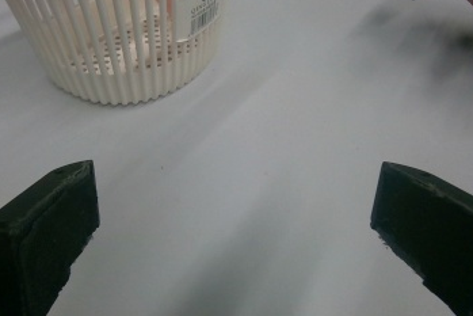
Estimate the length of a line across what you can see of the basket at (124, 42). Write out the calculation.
True size ≈ 12.8 cm
Opposite edges: (33, 47), (216, 47)
Size in the image = 216 - 33 = 183 px
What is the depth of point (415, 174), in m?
0.080
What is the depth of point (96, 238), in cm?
15.8
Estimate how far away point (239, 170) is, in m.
0.190
